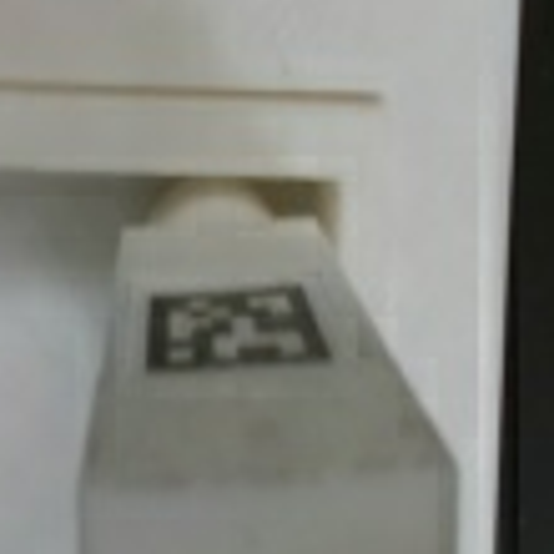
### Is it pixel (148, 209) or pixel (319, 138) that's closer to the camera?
pixel (319, 138)

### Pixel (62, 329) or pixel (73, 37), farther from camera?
pixel (62, 329)

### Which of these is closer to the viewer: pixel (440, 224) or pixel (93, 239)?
pixel (440, 224)

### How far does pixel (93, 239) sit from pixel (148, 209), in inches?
0.5 inches

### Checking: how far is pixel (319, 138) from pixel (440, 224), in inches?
0.8 inches

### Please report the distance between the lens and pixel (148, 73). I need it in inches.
4.8 inches

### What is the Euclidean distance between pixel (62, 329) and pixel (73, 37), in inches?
1.7 inches

